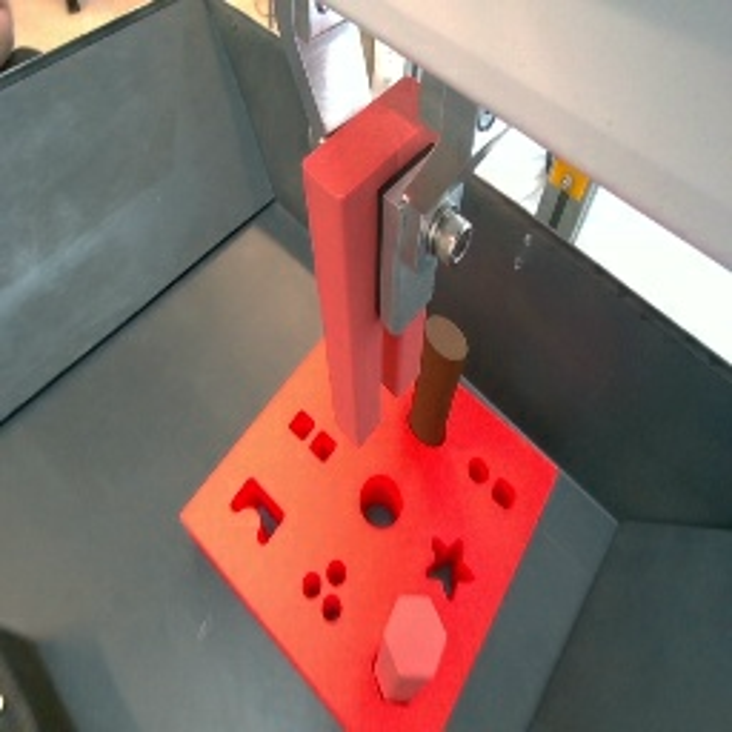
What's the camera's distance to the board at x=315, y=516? 37cm
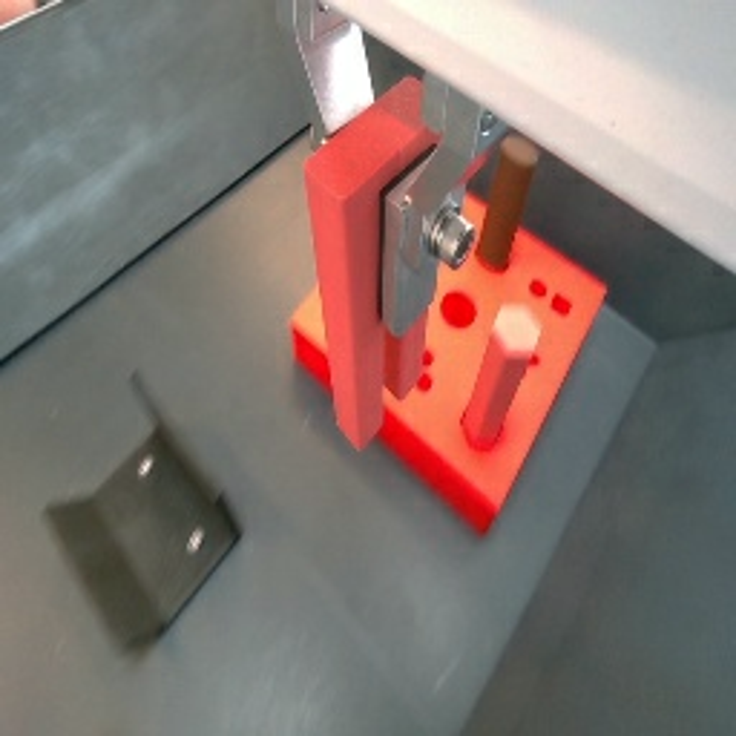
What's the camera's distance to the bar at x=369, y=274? 13cm
